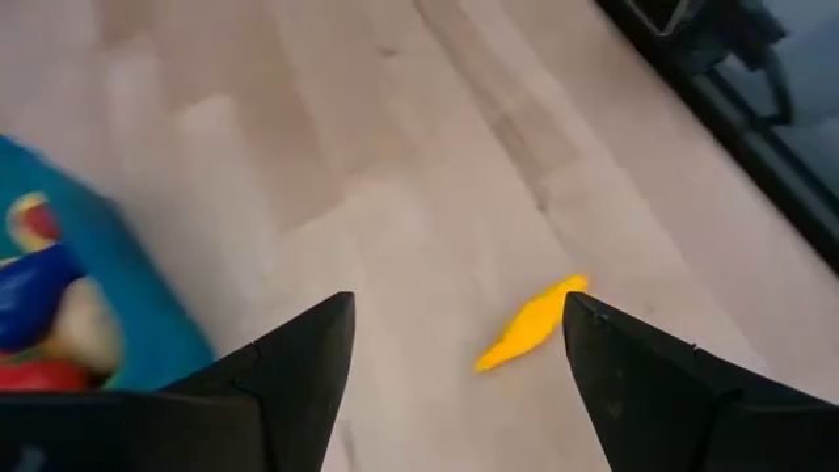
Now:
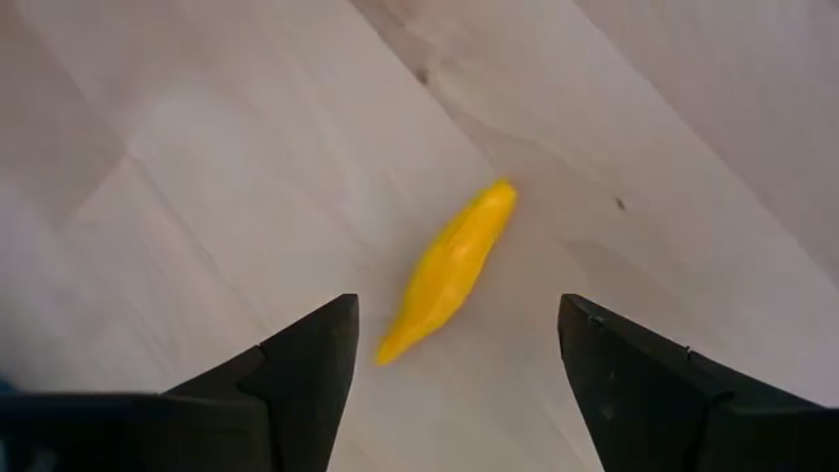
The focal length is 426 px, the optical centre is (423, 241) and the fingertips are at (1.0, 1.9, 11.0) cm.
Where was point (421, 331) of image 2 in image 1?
[509, 354]
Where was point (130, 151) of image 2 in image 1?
[345, 203]
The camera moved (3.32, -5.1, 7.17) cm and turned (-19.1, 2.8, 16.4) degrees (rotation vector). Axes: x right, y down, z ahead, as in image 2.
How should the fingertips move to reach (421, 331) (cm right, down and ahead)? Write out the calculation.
Same point in image 1: (509, 354)
Lens distortion: small
With the camera's turn undone = (509, 354) rotated by (19.1, -2.8, -16.4) degrees = (493, 186)
Parallax in y = 186 - 331 = -145 px
Pixels from centre = 186 - 241 = -55 px
Depth = (focal length * move down - pixels from centre * move ahead) / parallax = (426 * (-5.1) - (-55) * 7.17) / (-145) = (-2172.6 - (-394.35)) / (-145) = -1778.25 / (-145) = 12.3 cm
Right of the camera = (x - centre x) * depth / focal length = (421 - 423) * 12.3 / 426 = -0.1 cm
Down from the camera = (y - centre y) * depth / focal length = (331 - 241) * 12.3 / 426 = 2.6 cm
From the fingertips = (right, down, depth) - fingertips = (-0.1, 2.6, 12.3) - (1.0, 1.9, 11.0) = (-1.1, 0.7, 1.3) cm
If I closed now, would that point be between the fingertips? maybe
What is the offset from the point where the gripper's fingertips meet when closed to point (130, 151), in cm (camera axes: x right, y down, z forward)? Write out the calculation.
Same point in image 1: (345, 203)
Lens distortion: small
With the camera's turn undone = (345, 203) rotated by (19.1, -2.8, -16.4) degrees = (286, 81)
Parallax in x = 286 - 130 = 156 px
Pixels from centre = 286 - 423 = -137 px
Depth = (focal length * move right - pixels from centre * move ahead) / parallax = (426 * 3.32 - (-137) * 7.17) / 156 = (1414.32 - (-982.29)) / 156 = 2396.61 / 156 = 15.4 cm
Right of the camera ~ -10.8 cm
Down from the camera ~ -3.3 cm
From the fingertips = (right, down, depth) - fingertips = (-10.8, -3.3, 15.4) - (1.0, 1.9, 11.0) = (-11.8, -5.2, 4.4) cm
If I closed now, would that point be between the fingertips? no
